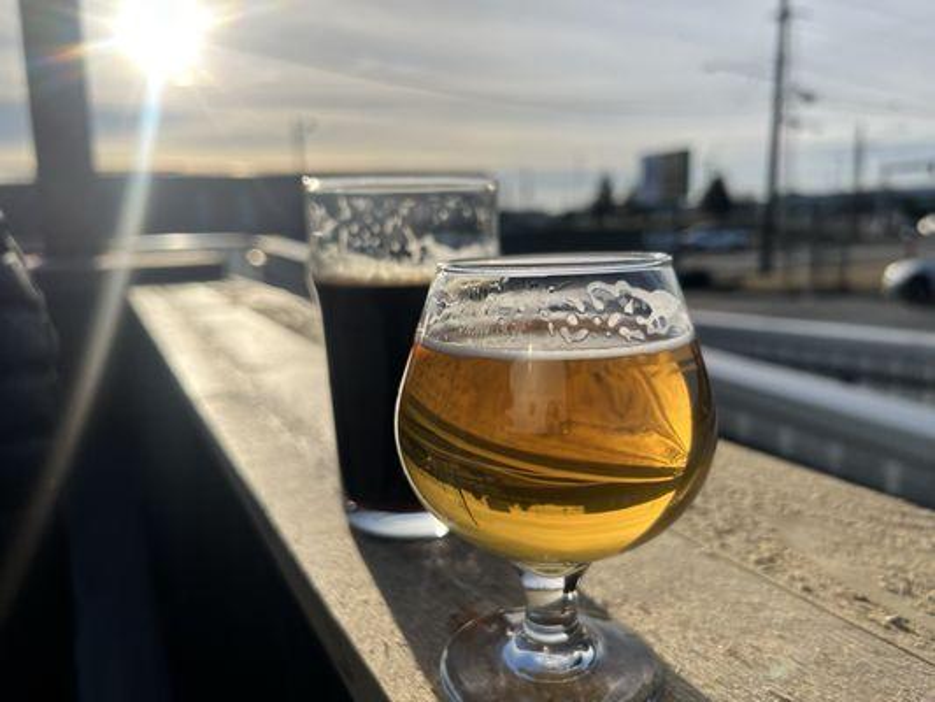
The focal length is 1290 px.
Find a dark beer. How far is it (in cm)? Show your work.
Location: (369, 383)
Opposite edges: (365, 283), (374, 509)
Apparent size = √((374 - 365)² + (509 - 283)²) = 226 px
True size ≈ 8.5 cm
Distance from the camera = focal length · true size / apparent size = 1290 · 8.5 / 226 = 48.5 cm
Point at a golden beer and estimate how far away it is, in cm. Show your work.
Location: (555, 443)
Opposite edges: (400, 446), (713, 443)
Apparent size = √((713 - 400)² + (446 - 443)²) = 313 px
True size ≈ 8.9 cm
Distance from the camera = focal length · true size / apparent size = 1290 · 8.9 / 313 = 36.7 cm
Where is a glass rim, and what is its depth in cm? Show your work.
Location: (558, 264)
Opposite edges: (437, 267), (670, 260)
Apparent size = √((670 - 437)² + (267 - 260)²) = 233 px
True size ≈ 6.9 cm
Distance from the camera = focal length · true size / apparent size = 1290 · 6.9 / 233 = 38.2 cm
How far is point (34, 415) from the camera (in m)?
0.595
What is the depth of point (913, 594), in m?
0.432
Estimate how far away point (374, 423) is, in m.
0.485
